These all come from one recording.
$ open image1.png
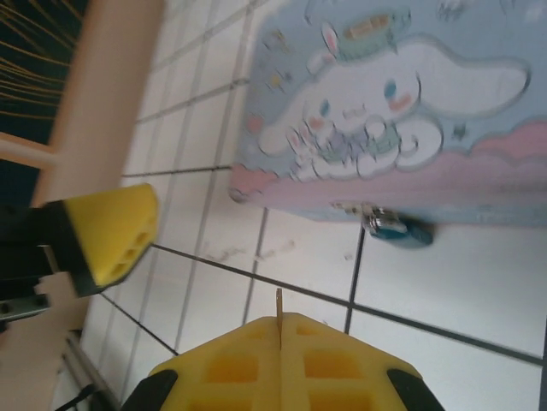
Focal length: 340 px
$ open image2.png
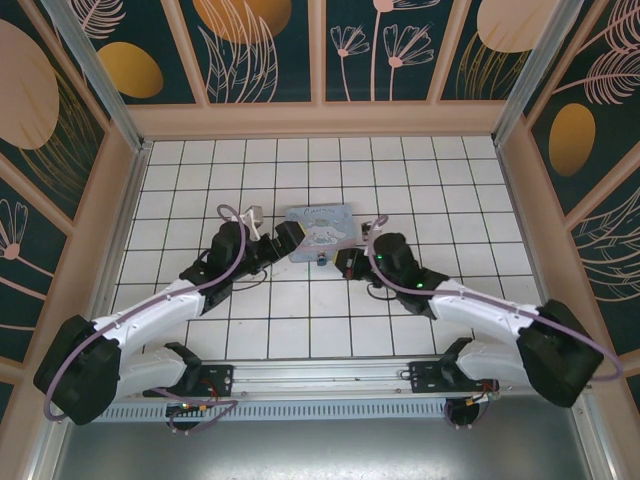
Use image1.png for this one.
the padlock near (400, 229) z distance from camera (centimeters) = 17
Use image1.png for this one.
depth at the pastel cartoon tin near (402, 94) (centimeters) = 14
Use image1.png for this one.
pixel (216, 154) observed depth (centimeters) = 38
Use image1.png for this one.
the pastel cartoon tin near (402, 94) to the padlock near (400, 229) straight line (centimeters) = 7
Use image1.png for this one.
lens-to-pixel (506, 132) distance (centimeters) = 10
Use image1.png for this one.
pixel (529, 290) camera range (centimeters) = 15
